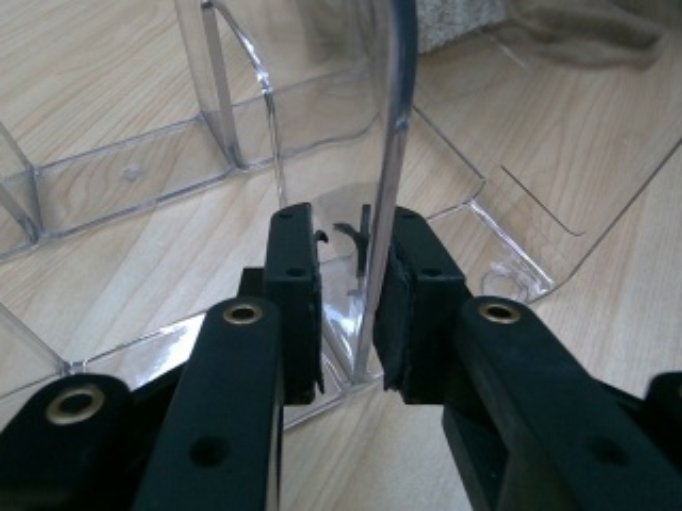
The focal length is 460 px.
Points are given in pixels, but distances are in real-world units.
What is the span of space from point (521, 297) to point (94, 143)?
0.19m

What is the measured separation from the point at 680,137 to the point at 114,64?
0.898ft

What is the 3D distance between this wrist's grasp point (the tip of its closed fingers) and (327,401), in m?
0.05

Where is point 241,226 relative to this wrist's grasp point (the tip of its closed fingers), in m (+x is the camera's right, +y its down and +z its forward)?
(-0.041, -0.013, 0.064)

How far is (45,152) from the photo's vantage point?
197 mm

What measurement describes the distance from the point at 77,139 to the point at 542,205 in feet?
0.66

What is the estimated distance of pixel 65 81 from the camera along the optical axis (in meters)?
0.23

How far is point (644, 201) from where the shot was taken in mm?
189

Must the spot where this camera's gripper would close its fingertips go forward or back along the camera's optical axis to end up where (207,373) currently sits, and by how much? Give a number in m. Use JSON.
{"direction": "back", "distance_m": 0.051}

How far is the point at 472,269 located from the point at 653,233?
0.237ft

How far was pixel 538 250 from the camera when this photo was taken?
174 millimetres

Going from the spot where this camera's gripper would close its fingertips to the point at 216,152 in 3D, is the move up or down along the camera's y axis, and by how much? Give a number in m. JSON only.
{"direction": "up", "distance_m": 0.047}

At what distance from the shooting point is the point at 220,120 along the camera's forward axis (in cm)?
20.0

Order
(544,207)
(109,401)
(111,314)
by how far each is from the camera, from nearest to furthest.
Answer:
(109,401) < (111,314) < (544,207)

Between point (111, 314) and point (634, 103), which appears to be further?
point (634, 103)

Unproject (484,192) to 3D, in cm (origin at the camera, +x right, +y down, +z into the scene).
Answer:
(5.8, -2.5, 19.0)

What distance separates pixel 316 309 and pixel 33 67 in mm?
246

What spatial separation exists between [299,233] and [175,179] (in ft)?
0.37

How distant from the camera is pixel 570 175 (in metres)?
0.20

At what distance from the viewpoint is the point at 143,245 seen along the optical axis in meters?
0.17

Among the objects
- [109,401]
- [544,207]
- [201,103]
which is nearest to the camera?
[109,401]

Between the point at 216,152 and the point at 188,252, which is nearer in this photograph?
the point at 188,252

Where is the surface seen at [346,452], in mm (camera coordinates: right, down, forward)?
(1, 56, 132)

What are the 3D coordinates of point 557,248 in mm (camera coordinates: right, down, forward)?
(79, -3, 175)

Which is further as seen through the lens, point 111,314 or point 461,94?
point 461,94

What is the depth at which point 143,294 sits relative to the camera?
158 millimetres

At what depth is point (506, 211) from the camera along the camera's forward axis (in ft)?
0.61
